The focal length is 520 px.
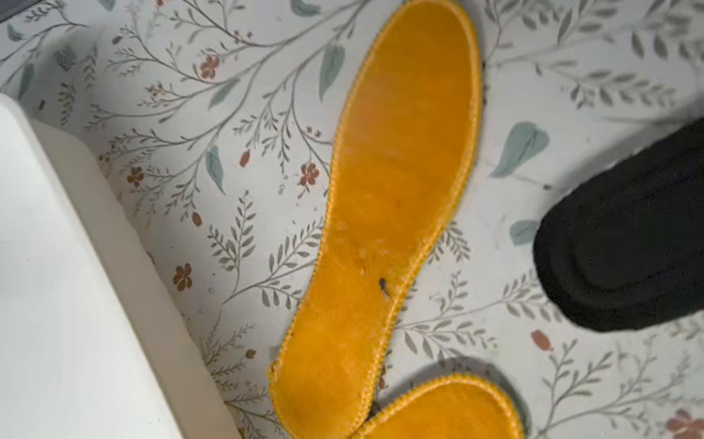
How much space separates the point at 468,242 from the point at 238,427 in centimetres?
17.3

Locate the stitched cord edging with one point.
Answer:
(445, 385)

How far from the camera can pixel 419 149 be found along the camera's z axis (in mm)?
280

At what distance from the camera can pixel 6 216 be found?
15.28 inches

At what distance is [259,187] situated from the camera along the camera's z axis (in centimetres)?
32.5

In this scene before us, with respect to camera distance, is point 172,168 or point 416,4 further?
point 172,168

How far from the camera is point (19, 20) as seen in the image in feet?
1.460

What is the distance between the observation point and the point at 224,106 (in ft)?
1.125

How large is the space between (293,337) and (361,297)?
0.047 metres

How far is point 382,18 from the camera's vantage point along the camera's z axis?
1.006 ft

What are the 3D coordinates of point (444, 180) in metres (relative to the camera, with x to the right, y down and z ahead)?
(0.047, -0.019, 0.274)

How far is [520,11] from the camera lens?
27.6cm

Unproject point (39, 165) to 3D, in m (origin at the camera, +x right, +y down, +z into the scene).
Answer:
(-0.185, -0.030, 0.300)

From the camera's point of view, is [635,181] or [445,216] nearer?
[635,181]

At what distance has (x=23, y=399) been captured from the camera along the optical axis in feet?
1.242

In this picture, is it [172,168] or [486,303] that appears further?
[172,168]

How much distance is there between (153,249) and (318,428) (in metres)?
0.162

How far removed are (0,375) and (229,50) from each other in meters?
0.295
